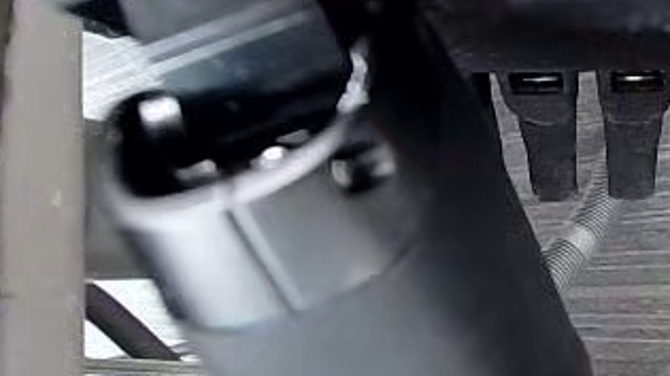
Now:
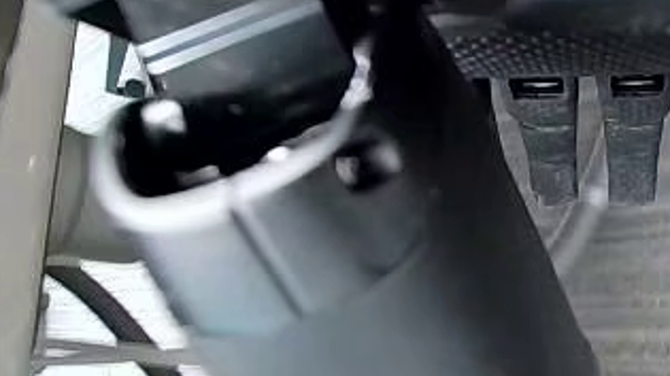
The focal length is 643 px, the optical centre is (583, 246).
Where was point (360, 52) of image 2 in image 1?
on the gripper
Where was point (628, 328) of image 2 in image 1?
[664, 283]
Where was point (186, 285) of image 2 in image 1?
on the gripper
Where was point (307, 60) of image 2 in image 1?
on the gripper
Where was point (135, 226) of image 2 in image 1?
on the gripper
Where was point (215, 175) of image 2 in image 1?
on the gripper
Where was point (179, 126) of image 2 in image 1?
on the gripper
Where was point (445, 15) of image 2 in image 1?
on the gripper
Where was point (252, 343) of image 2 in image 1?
on the gripper
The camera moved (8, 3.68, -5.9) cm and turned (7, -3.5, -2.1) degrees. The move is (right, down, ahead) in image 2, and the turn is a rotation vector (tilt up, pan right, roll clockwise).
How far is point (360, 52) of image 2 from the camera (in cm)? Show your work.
Match in image 1: it moves with the camera, so can't triangulate
Depth ~ 5.5 cm
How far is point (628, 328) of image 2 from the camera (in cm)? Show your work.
Match in image 1: (664, 283)
Lens distortion: small
Without the rotation = (664, 283) rotated by (-7, 3.5, 2.1) degrees = (703, 367)
Disparity in x = 703 - 628 = 75 px
Pixels from centre = 703 - 583 = 120 px
Depth = (focal length * move right - pixels from centre * move ahead) / disparity = (643 * 8 - 120 * (-5.9)) / 75 = (5144 - (-708)) / 75 = 5852 / 75 = 78.0 cm
